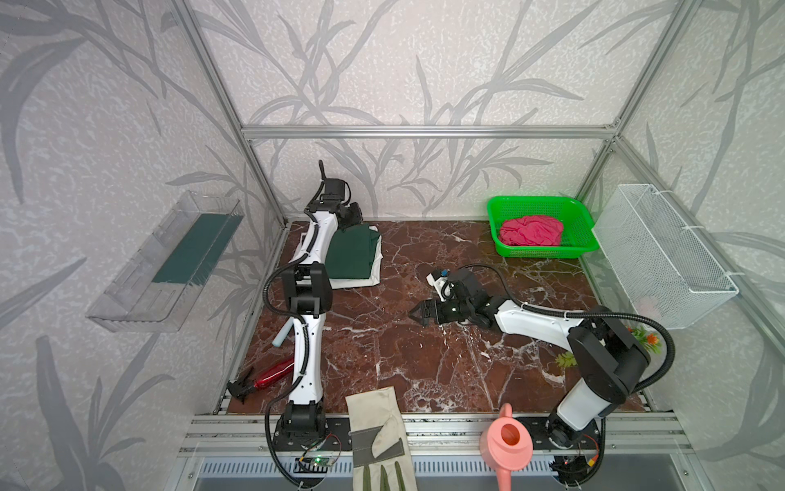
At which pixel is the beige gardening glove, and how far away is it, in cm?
(375, 417), 76.9 cm
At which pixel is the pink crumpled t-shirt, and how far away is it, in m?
(538, 230), 1.131 m
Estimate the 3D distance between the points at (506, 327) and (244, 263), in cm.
87.0
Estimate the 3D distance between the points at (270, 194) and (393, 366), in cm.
78.2
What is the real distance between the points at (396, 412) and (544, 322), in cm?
46.9
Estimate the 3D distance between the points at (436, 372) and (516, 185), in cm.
75.6
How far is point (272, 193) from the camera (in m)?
1.15
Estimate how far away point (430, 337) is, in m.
0.92
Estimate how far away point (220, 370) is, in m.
0.89
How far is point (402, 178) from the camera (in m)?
1.14
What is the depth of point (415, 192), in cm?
119.0
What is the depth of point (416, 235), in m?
1.19
